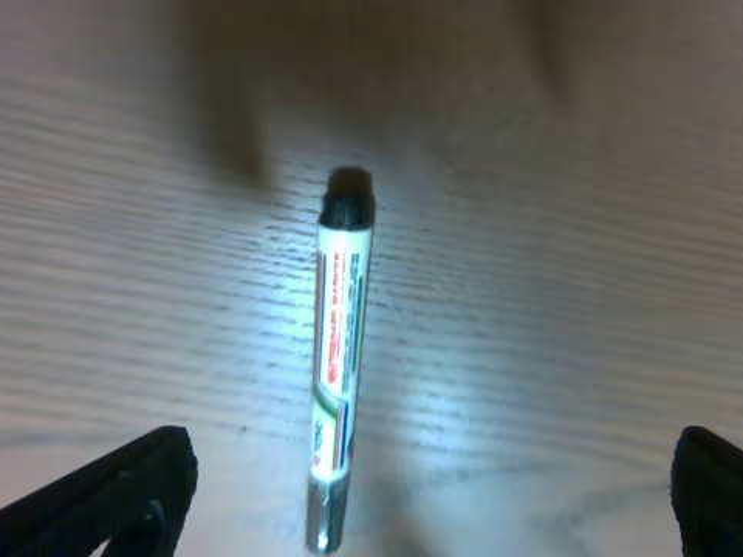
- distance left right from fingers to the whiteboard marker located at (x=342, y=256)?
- Left by 2.2 cm
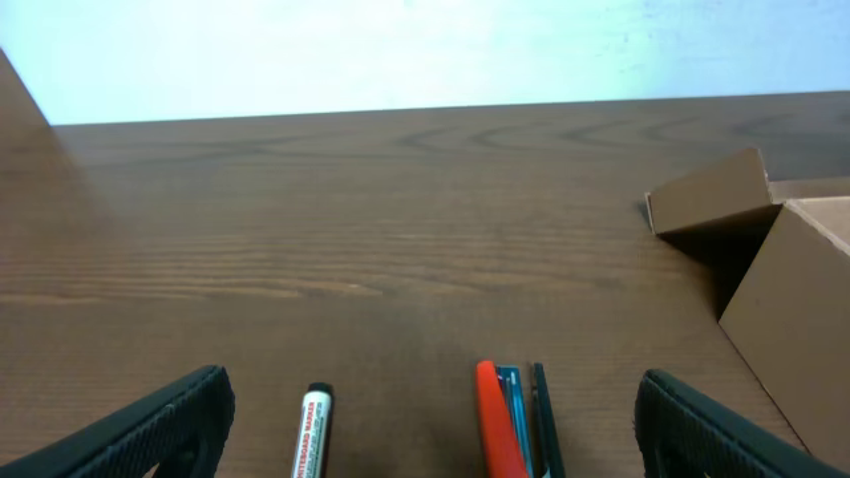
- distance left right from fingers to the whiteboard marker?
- Left by 6.3 cm
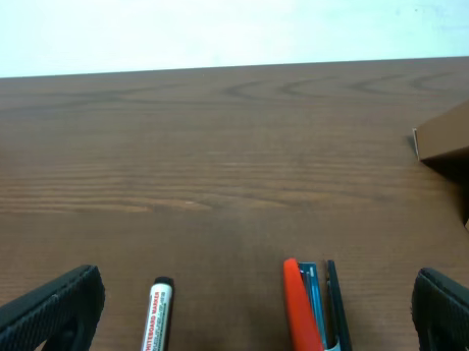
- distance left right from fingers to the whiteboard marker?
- Left by 6.5 cm
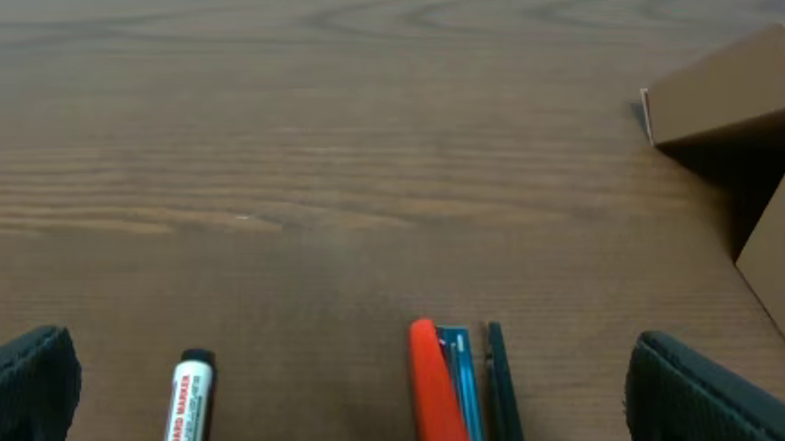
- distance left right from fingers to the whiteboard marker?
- Left by 6.1 cm
